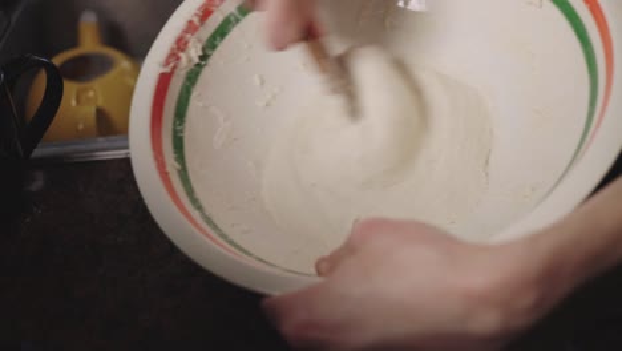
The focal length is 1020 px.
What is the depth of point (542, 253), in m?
0.597
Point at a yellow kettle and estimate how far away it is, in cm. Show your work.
Position in the image: (89, 88)
Endpoints: (76, 138), (96, 15)
Size in pixels = sqrt((96 - 76)^2 + (138 - 15)^2) = 125 px
Physical size: about 12.5 cm
Depth = focal length * physical size / size in pixels = 1020 * 12.5 / 125 = 102.0 cm
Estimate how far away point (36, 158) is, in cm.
85.5
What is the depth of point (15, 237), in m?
0.795
